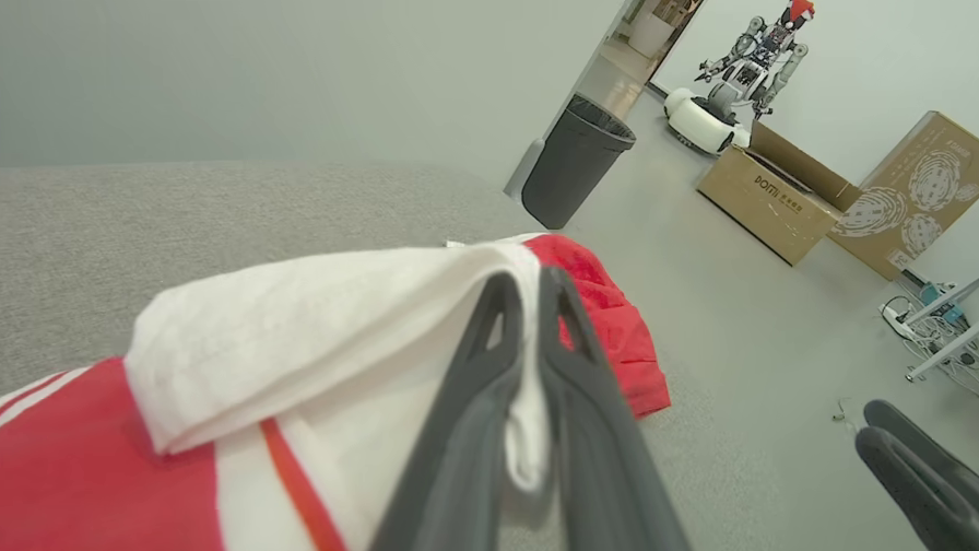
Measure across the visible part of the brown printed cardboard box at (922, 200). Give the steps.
Actual size ≈ 51.1 cm
Edges: (881, 163), (949, 225)
Size in pixels = √((949 - 881)² + (225 - 163)²) = 92 px
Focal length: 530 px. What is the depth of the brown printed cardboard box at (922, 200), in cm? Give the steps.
Distance from the camera = focal length · actual size / size in pixels = 530 · 51.1 / 92 = 294.4 cm
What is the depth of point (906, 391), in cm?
182.0
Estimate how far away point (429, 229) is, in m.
0.456
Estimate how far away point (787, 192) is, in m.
2.351
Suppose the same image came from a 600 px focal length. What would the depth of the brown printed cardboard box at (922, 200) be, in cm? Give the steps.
Distance from the camera = focal length · actual size / size in pixels = 600 · 51.1 / 92 = 333.3 cm
